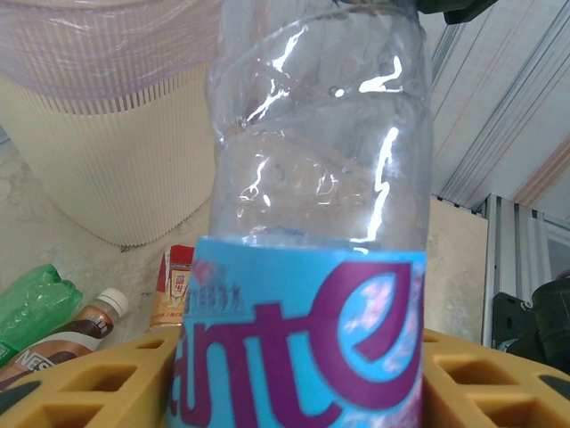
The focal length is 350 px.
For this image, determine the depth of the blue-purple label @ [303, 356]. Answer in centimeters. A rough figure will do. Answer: about 5 centimeters
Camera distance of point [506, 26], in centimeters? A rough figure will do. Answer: about 45 centimeters
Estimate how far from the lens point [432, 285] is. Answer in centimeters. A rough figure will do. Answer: about 46 centimeters
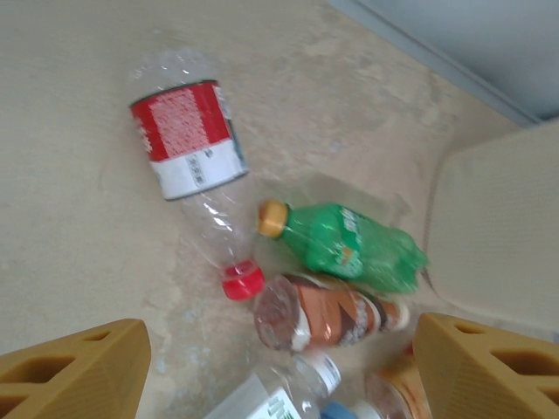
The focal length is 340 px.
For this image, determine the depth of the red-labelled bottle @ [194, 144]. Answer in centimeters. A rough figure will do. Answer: about 21 centimeters
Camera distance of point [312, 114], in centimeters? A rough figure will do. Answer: about 34 centimeters
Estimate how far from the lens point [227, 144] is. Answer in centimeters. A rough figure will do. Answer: about 22 centimeters
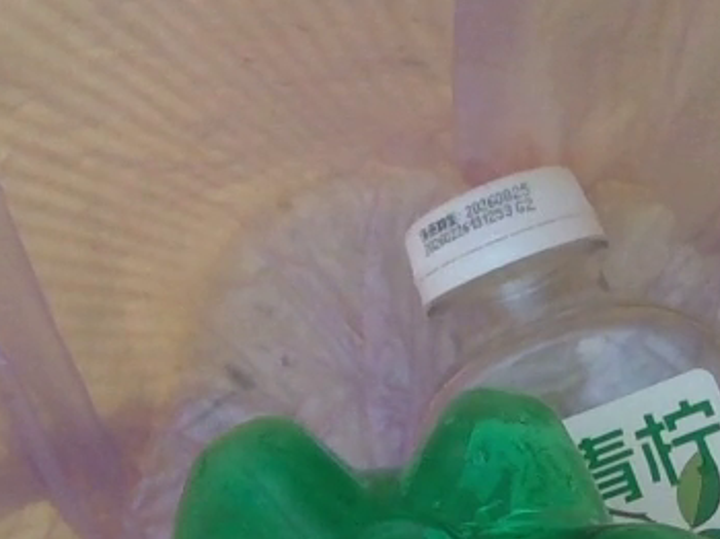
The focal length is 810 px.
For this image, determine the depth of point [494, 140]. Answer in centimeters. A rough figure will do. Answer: about 16 centimeters
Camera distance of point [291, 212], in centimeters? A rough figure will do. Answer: about 22 centimeters
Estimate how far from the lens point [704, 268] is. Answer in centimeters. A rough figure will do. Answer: about 17 centimeters
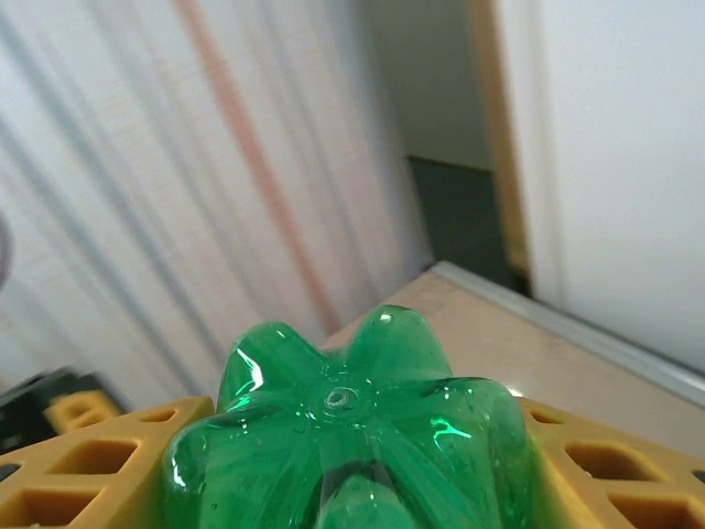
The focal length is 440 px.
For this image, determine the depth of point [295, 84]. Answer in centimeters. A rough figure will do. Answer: about 74 centimeters
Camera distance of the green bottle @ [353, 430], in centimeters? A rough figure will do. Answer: about 6 centimeters
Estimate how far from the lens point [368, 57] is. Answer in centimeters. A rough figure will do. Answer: about 76 centimeters
